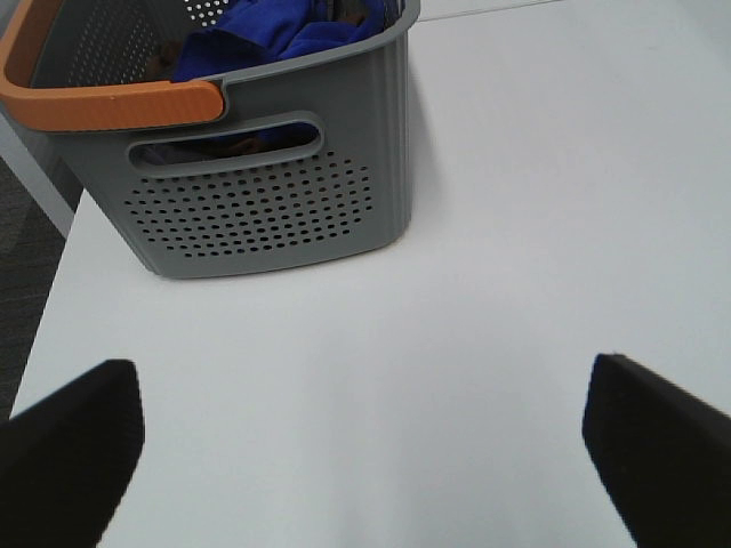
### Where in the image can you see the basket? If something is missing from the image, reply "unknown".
(x=275, y=206)

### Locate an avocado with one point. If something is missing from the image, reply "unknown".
unknown

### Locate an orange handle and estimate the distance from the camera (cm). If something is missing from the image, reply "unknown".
(x=109, y=103), 31.1 centimeters

